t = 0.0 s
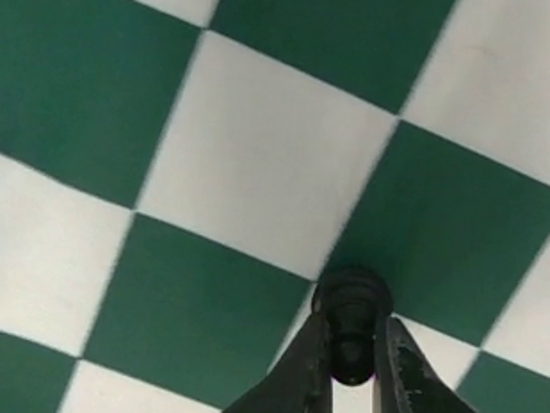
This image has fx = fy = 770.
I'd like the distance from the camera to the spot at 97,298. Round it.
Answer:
0.16m
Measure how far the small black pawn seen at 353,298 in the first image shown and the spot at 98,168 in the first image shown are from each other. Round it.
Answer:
0.05m
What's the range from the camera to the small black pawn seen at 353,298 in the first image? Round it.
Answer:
0.15m
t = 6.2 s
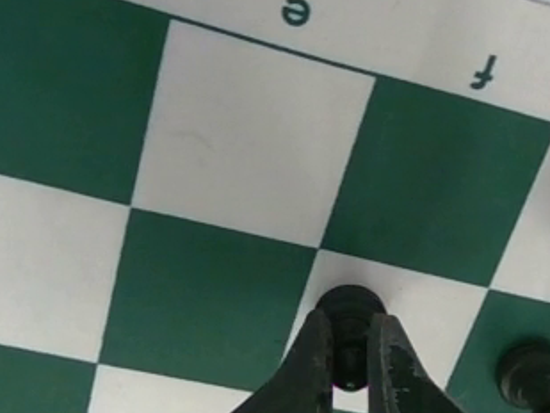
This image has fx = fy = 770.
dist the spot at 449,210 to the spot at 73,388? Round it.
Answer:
0.09m
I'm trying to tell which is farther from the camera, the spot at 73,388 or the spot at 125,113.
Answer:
the spot at 73,388
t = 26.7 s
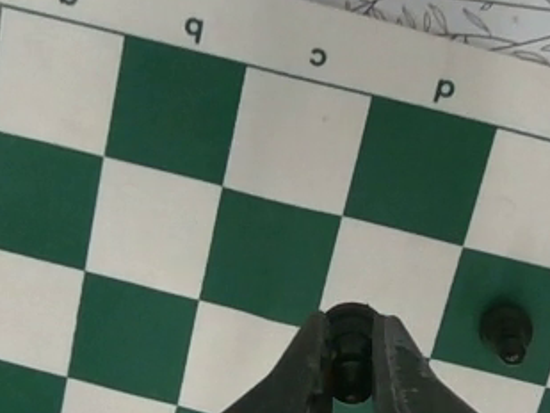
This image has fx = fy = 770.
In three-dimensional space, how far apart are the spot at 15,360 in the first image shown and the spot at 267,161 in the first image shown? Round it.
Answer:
0.07m
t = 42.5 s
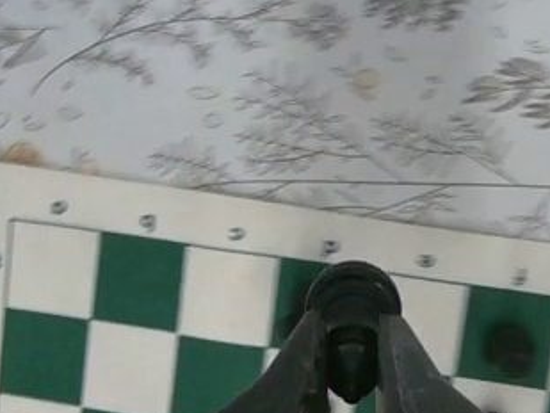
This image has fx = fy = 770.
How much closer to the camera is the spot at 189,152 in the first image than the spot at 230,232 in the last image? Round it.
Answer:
0.16m
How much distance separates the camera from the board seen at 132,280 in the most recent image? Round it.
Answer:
0.32m
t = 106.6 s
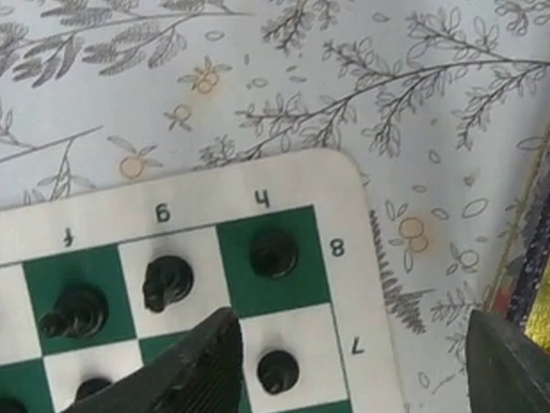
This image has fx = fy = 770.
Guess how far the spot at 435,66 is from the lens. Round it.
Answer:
0.28m
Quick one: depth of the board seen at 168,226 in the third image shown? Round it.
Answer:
0.24m
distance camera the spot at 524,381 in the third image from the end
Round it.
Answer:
0.23m
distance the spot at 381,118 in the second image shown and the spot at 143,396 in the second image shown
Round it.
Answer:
0.08m
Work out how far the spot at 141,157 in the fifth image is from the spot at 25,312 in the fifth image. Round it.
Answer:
0.07m
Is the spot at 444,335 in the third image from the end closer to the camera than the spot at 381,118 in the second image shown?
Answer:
no
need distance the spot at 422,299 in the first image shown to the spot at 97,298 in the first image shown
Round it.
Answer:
0.06m
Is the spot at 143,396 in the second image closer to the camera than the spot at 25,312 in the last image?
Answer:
yes
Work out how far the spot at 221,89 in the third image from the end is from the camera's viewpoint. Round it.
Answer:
0.23m
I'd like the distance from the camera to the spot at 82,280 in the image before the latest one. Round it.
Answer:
0.32m
